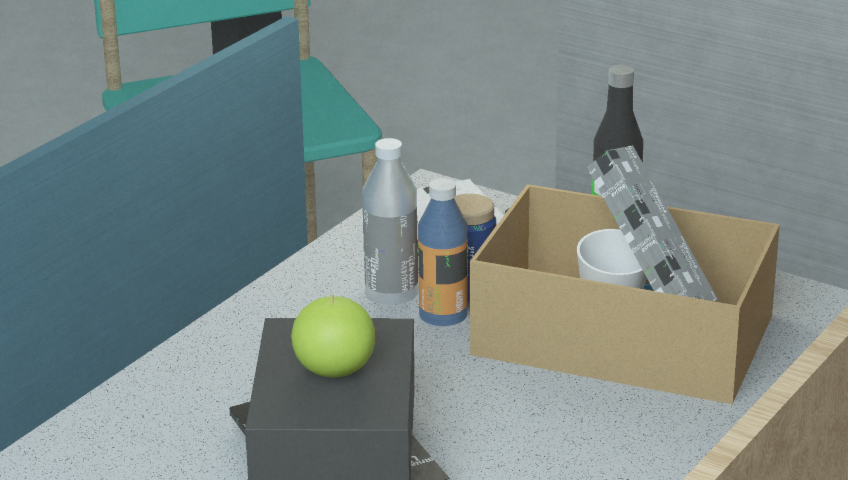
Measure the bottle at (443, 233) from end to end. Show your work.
Real size ≈ 17.4 cm
Edge pixels: (443, 179), (443, 325)
Size in pixels = 325 - 179 = 146 px
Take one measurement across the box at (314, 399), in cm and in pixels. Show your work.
Real size ≈ 15.9 cm
Edge pixels: (251, 399), (413, 399)
Size in pixels = 413 - 251 = 162 px
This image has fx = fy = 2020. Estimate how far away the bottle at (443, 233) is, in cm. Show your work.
Depth = focal length × real size / size in pixels = 2020 × 17.4 / 146 = 240.7 cm
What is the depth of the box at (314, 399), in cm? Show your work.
Depth = focal length × real size / size in pixels = 2020 × 15.9 / 162 = 198.3 cm
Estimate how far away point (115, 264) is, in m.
2.522
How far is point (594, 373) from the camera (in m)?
2.221
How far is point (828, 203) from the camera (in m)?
3.508
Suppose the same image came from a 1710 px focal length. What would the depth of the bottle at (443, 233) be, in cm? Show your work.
Depth = focal length × real size / size in pixels = 1710 × 17.4 / 146 = 203.8 cm
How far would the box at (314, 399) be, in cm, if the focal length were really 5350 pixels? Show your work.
Depth = focal length × real size / size in pixels = 5350 × 15.9 / 162 = 525.1 cm
